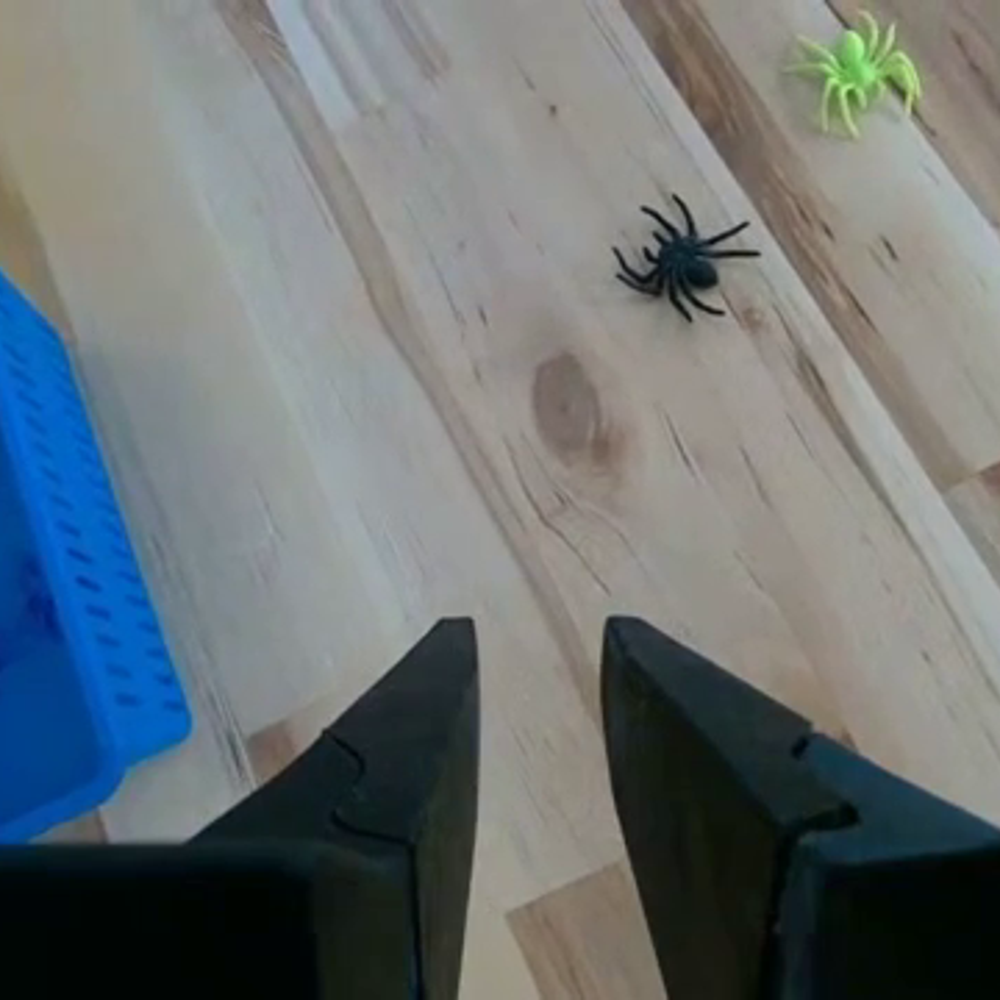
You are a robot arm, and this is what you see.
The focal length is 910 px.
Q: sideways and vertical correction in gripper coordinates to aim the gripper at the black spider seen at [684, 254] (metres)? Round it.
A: The gripper should go 0.05 metres to the right and 0.03 metres up.
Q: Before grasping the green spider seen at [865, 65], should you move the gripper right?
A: yes
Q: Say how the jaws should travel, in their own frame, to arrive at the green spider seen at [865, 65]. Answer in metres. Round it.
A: In the end effector's own frame, reaching the green spider seen at [865, 65] takes a move of 0.09 metres to the right, 0.08 metres up and 0.16 metres forward.
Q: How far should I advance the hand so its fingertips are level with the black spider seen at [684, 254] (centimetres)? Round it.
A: Approx. 14 centimetres.
